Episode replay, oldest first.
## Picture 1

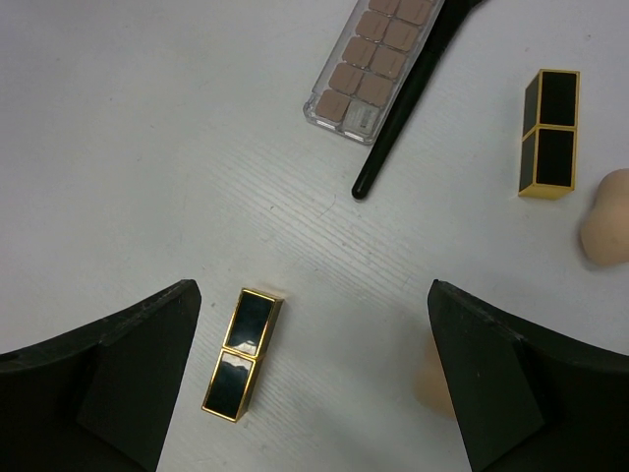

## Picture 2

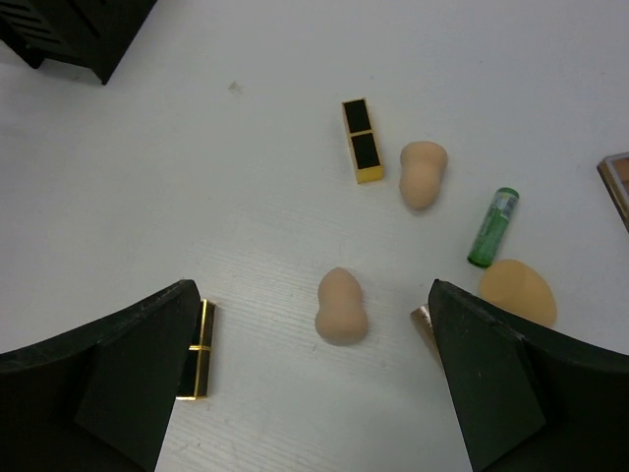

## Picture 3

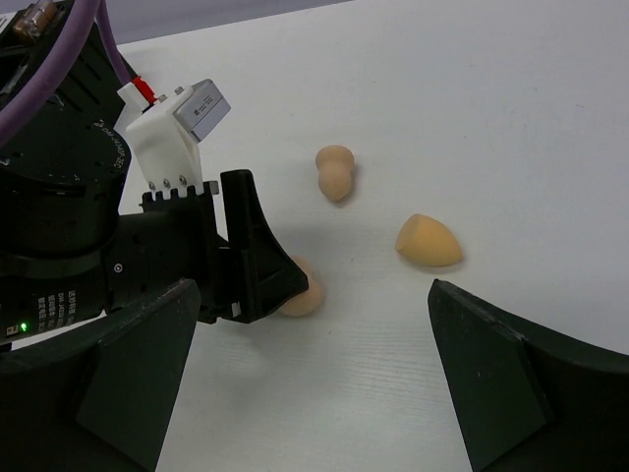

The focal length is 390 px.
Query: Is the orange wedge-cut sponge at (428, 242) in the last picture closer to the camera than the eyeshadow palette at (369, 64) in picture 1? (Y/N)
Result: N
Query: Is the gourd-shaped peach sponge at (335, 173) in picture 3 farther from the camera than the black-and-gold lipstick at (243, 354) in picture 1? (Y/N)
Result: Y
